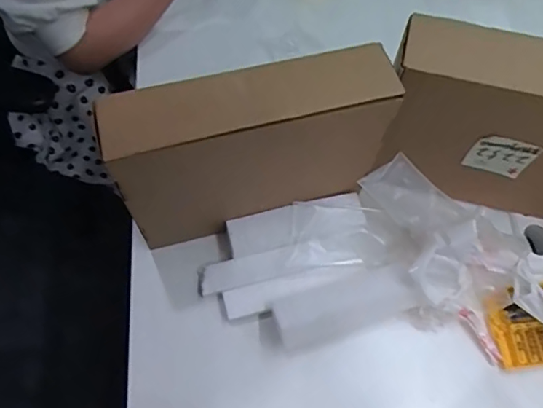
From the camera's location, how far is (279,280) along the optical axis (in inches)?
28.68

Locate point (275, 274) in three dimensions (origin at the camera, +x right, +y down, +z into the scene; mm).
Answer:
(6, 101, 730)

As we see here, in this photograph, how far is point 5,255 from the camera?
141.5cm

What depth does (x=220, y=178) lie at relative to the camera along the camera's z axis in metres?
0.62

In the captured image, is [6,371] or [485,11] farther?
[6,371]

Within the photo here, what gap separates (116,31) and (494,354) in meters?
0.82

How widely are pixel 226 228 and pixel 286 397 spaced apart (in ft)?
0.81

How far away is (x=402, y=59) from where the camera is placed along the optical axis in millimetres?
563

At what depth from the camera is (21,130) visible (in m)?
1.26

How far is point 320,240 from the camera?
74.5 centimetres

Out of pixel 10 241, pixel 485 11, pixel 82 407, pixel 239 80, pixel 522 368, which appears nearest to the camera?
pixel 239 80

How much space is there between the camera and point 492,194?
754 mm

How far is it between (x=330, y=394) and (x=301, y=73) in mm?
425

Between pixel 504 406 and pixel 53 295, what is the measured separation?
127.2 cm

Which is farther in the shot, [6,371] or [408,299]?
[6,371]

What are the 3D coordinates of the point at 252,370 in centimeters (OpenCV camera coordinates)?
(-2.7, 23.2, 71.0)

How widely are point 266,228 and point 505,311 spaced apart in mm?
357

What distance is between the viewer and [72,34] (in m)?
0.95

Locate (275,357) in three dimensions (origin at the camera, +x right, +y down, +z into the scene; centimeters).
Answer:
(0.6, 21.3, 70.9)

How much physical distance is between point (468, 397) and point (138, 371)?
1.480 ft

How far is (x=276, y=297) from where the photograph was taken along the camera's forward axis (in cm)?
72.1

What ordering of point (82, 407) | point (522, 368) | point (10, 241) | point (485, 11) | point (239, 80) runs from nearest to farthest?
point (239, 80)
point (522, 368)
point (485, 11)
point (10, 241)
point (82, 407)

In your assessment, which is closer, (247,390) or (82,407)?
(247,390)
